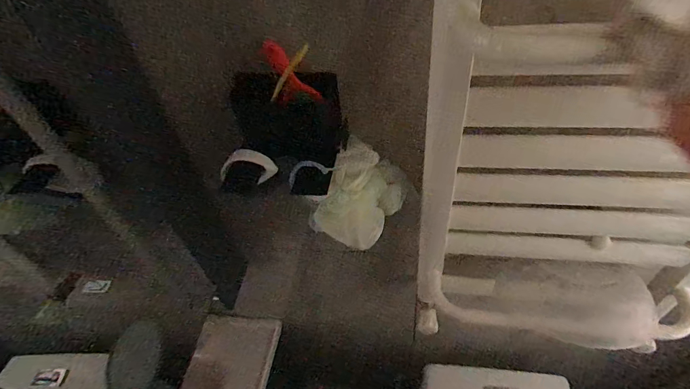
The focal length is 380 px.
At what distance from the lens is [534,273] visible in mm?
580

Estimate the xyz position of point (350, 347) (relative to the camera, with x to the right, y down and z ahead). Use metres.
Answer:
(0.015, 0.397, 0.984)

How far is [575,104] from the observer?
0.59 metres

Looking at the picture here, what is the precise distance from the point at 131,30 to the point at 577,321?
619mm

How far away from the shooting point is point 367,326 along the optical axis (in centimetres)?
99.3

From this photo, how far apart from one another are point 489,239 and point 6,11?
57.8 cm

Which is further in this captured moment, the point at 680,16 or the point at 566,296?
the point at 566,296

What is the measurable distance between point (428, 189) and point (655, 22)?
31.1cm

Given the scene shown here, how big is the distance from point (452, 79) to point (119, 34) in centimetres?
29.0

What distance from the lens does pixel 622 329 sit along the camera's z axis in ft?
1.64

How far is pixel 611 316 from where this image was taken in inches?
20.13

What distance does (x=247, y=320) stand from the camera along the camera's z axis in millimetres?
913

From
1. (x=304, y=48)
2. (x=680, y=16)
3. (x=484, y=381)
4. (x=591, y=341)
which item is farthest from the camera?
(x=484, y=381)

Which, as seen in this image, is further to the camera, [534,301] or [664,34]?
[534,301]

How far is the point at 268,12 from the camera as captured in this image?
403 mm

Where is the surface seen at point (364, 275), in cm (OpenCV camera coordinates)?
(5.2, 20.9, 97.0)

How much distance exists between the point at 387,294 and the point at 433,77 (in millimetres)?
706

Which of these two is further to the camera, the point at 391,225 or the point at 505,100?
the point at 391,225

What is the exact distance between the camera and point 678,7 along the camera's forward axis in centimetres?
22.9

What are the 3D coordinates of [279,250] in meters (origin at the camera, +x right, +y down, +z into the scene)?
(-0.139, 0.121, 0.823)

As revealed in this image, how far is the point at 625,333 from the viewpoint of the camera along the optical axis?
49.8cm

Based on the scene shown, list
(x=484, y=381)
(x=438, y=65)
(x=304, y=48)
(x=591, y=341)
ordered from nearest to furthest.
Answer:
1. (x=438, y=65)
2. (x=304, y=48)
3. (x=591, y=341)
4. (x=484, y=381)

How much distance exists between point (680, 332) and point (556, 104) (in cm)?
39.0
